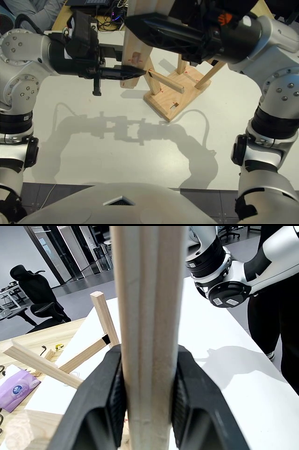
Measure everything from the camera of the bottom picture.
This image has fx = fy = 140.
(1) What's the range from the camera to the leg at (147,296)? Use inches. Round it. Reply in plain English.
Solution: Measured from the camera, the leg at (147,296) is 2 inches away.
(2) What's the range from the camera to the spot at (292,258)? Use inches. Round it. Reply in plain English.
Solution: Measured from the camera, the spot at (292,258) is 8 inches away.
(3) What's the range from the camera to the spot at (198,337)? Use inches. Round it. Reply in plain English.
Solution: Measured from the camera, the spot at (198,337) is 18 inches away.
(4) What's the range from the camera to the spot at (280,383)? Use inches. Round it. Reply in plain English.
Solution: Measured from the camera, the spot at (280,383) is 12 inches away.
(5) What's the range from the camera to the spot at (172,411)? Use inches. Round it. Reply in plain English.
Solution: Measured from the camera, the spot at (172,411) is 3 inches away.
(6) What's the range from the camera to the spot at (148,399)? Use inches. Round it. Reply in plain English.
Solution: Measured from the camera, the spot at (148,399) is 3 inches away.
